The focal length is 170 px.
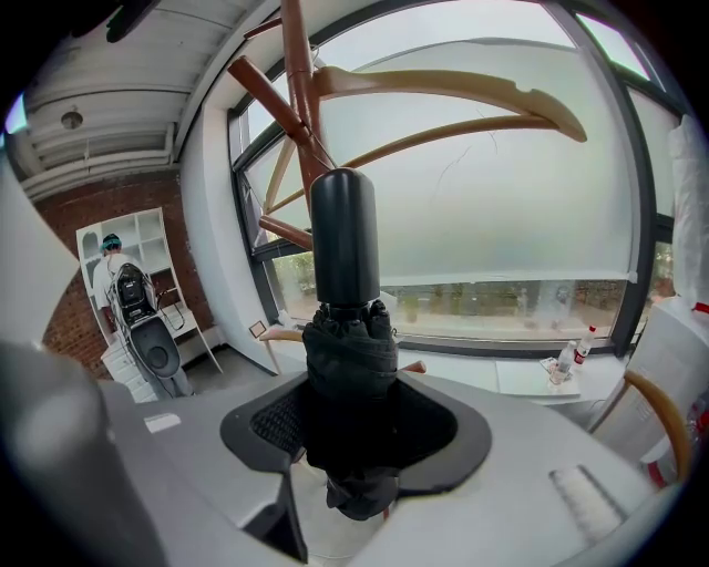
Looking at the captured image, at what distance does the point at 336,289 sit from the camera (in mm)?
89

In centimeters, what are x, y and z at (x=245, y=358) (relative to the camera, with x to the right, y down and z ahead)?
(-124.6, 79.4, 163.6)

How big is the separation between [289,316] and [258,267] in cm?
52.8

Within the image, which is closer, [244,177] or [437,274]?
[437,274]

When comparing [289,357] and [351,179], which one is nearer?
[351,179]

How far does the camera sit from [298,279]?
1.36 metres

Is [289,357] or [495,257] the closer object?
[495,257]

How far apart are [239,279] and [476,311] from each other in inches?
68.42

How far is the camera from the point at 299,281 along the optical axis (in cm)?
136.3

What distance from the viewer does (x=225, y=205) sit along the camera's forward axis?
3.633 feet

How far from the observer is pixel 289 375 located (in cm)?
9.4

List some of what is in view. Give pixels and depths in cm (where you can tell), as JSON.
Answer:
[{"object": "slanted brown wooden coat stand", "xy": [296, 101]}, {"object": "black folded fabric umbrella", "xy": [351, 344], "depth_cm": 8.2}, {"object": "pale wooden hanger", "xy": [465, 85]}]

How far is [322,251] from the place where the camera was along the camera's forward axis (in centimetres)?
8.9

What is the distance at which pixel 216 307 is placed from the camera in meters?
1.59

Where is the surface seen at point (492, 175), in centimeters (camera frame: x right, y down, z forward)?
(57.1, -47.0, 49.6)

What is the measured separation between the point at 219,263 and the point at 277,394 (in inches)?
59.33

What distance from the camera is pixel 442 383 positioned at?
3.07 inches

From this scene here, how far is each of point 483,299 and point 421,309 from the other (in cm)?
35.5
